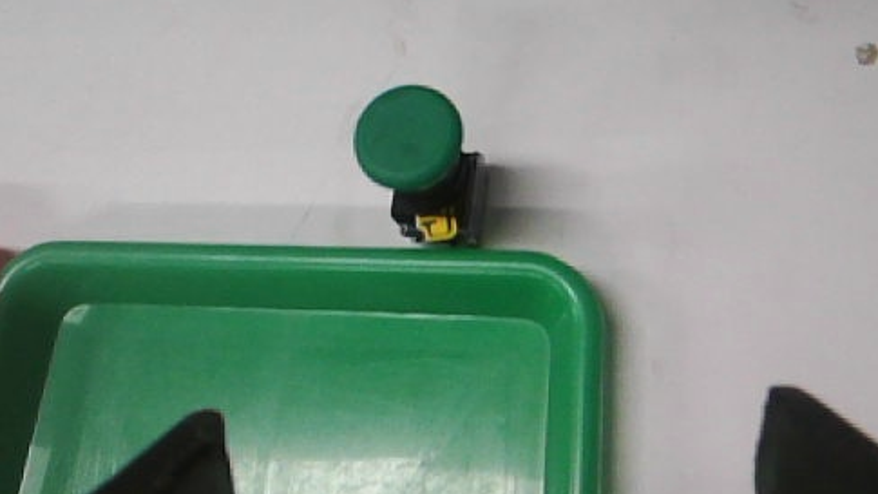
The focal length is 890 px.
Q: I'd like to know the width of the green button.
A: 0.037 m
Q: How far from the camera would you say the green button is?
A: 0.304 m
